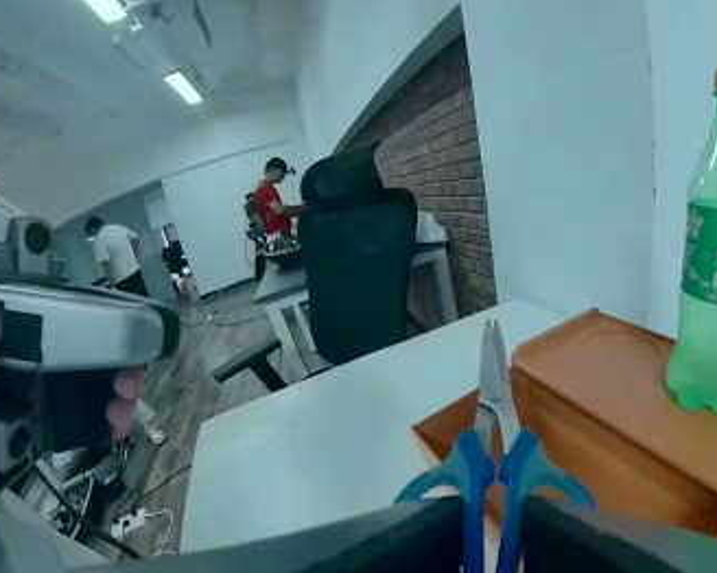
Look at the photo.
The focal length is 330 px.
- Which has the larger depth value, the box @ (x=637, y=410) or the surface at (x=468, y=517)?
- the box @ (x=637, y=410)
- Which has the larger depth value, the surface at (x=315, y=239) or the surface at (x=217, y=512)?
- the surface at (x=315, y=239)
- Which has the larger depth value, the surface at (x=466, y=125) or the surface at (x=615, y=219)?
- the surface at (x=466, y=125)
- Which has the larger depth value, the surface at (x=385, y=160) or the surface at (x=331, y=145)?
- the surface at (x=331, y=145)
